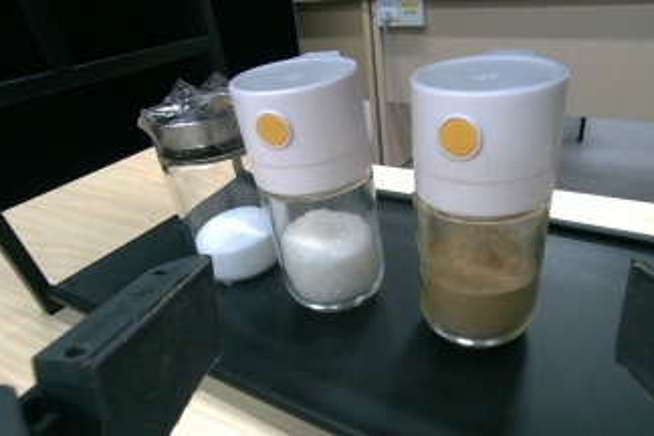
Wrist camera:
Suppose the foil-topped jar at <223, 237> leans over sideways onto the brown-powder jar at <483, 273>. Which side of the foil-topped jar at <223, 237> should be propped, left or right, camera's view?
Answer: Right.
If the image were rotated 180 degrees, which side of the foil-topped jar at <223, 237> would the brown-powder jar at <483, 273> be on, left or right?
Answer: Left.
